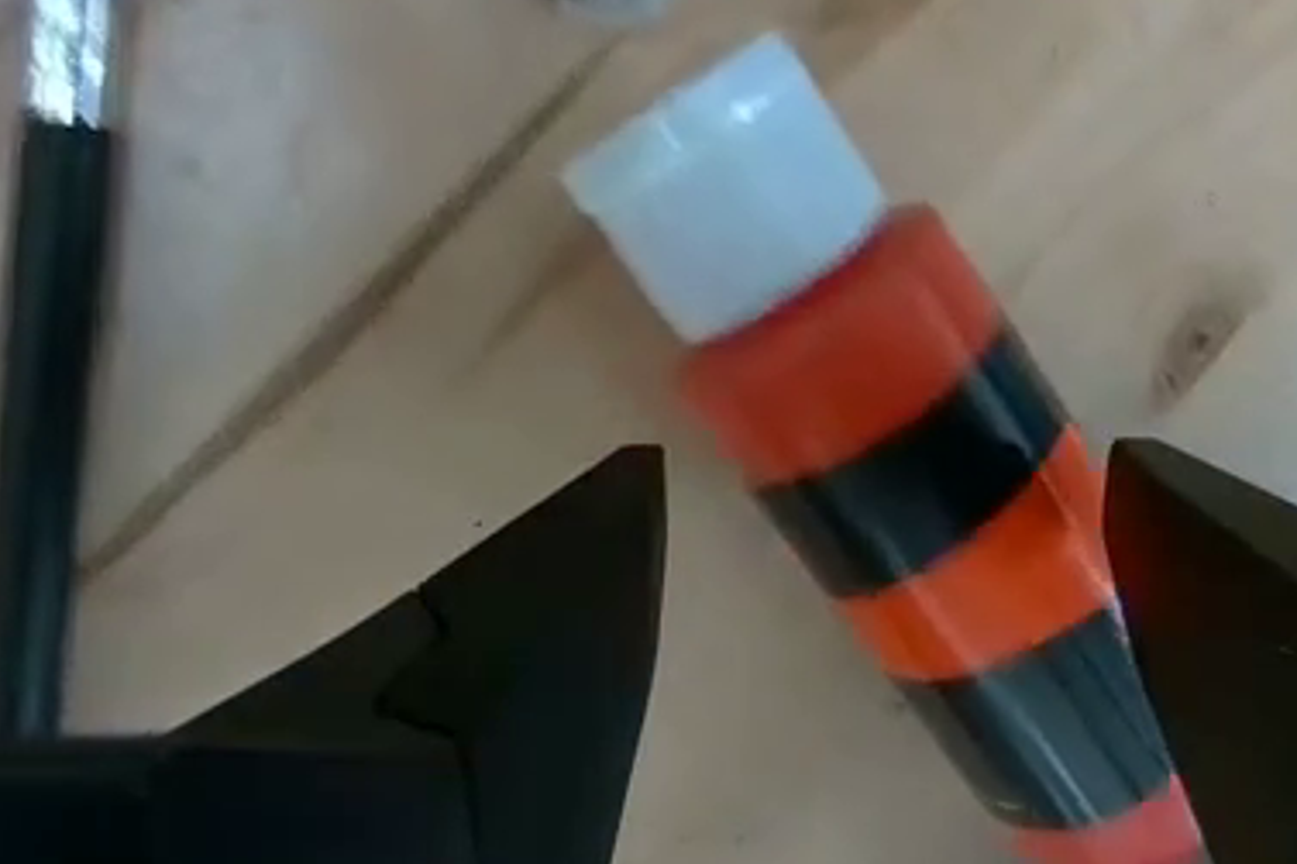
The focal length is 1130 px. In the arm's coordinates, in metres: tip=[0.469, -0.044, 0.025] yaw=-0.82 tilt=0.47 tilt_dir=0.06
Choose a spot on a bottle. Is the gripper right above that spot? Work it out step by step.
Bottle: at (868, 394)
Going straight down, the gripper lands at: (916, 501)
Error right in the image ~ -0.005 m
Error up in the image ~ 0.010 m
Image right, in the arm's axes = (cos(yaw), sin(yaw)) = (cos(-0.82), sin(-0.82)) = (0.682, -0.731)
Image up, in the arm's axes = (-sin(yaw), cos(yaw)) = (0.731, 0.682)
Move = error right * image right + error up * image up = -0.005 * (0.682, -0.731) + 0.010 * (0.731, 0.682) = (0.004, 0.010) m
New position = tip + move = (0.469, -0.044) + (0.004, 0.010) = (0.473, -0.034) m
Distance to move = sqrt(0.004**2 + 0.010**2) = 0.011 m
Lined up (within 0.02 m)? 0.011 < 0.02, so yes
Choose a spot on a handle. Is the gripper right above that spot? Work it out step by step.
Handle: at (67, 153)
Going straight down, the gripper lands at: (916, 501)
Error right in the image ~ -0.078 m
Error up in the image ~ 0.033 m
Image right, in the arm's axes = (cos(yaw), sin(yaw)) = (cos(-0.82), sin(-0.82)) = (0.682, -0.731)
Image up, in the arm's axes = (-sin(yaw), cos(yaw)) = (0.731, 0.682)
Move = error right * image right + error up * image up = -0.078 * (0.682, -0.731) + 0.033 * (0.731, 0.682) = (-0.029, 0.080) m
New position = tip + move = (0.469, -0.044) + (-0.029, 0.080) = (0.440, 0.036) m
Distance to move = sqrt((-0.029)**2 + 0.080**2) = 0.085 m
Lined up (within 0.02 m)? 0.085 >= 0.02, so no
